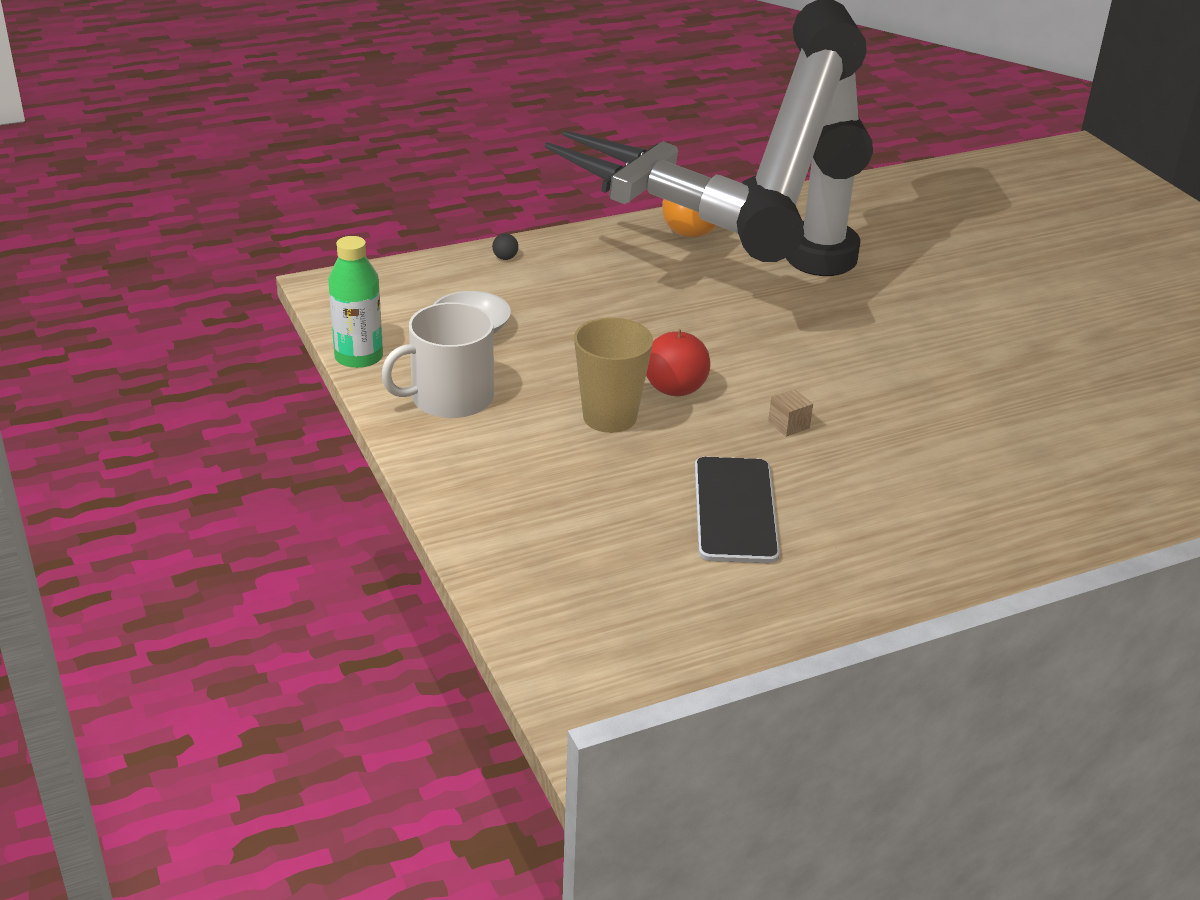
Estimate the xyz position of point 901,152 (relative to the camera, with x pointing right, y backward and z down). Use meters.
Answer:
(0.741, -3.770, -0.731)

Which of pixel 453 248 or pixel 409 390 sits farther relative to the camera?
pixel 453 248

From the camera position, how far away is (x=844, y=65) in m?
1.718

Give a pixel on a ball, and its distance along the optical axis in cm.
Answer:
(505, 246), 185.8 cm

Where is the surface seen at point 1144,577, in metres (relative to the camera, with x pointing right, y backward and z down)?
(0.451, -1.270, 0.106)

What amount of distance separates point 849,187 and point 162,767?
1.200 m

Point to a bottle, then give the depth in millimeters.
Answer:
[355, 306], 1631 millimeters

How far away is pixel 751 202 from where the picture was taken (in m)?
1.649

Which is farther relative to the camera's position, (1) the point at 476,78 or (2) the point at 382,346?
(1) the point at 476,78

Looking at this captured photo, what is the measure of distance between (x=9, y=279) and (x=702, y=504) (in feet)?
7.029

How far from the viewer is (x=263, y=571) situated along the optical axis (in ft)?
7.993

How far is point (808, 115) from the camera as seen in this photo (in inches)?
66.30

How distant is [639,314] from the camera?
5.862ft

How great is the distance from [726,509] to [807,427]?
0.178 metres

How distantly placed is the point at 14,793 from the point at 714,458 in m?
1.128

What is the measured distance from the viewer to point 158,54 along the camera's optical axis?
4109 mm

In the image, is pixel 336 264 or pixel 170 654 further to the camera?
pixel 170 654

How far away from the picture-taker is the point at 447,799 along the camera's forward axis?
207.4 centimetres

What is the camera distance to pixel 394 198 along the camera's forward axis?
3.483 meters
